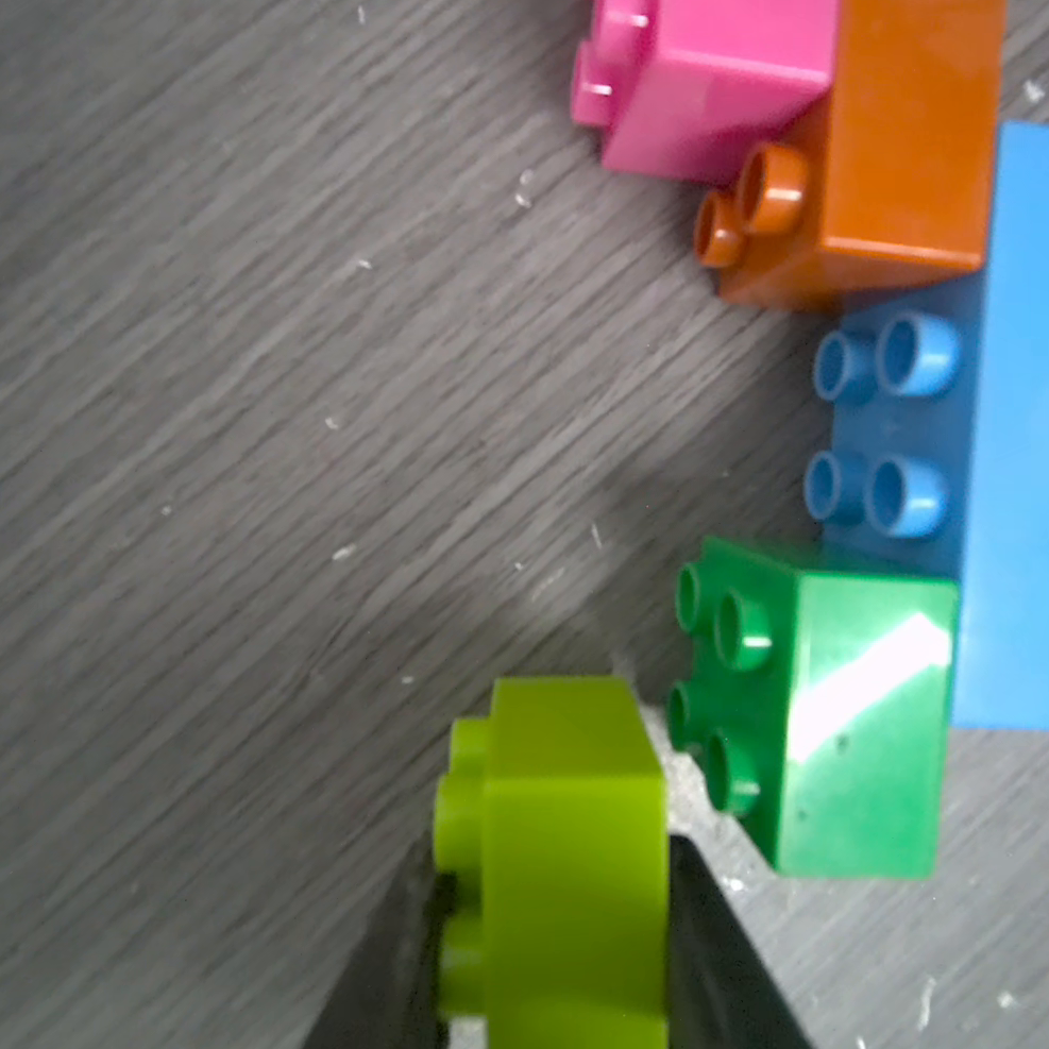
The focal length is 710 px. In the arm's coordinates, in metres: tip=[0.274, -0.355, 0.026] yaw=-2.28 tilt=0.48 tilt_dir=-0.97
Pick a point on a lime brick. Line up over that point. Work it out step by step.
Lime brick: pixel (558, 892)
Where the gripper would land: (540, 880)
Gap right in the image ~ -0.001 m
Gap up in the image ~ 0.010 m
Image right, in the arm's axes = (cos(yaw), sin(yaw)) = (cos(-2.28), sin(-2.28)) = (-0.651, -0.759)
Image up, in the arm's axes = (-sin(yaw), cos(yaw)) = (0.759, -0.651)
Move = gap right * image right + gap up * image up = -0.001 * (-0.651, -0.759) + 0.010 * (0.759, -0.651) = (0.008, -0.006) m
New position = tip + move = (0.274, -0.355) + (0.008, -0.006) = (0.282, -0.361) m
Length of the move = sqrt(0.008**2 + (-0.006)**2) = 0.010 m
Lined up already (within 0.02 m)? 0.010 < 0.02, so yes
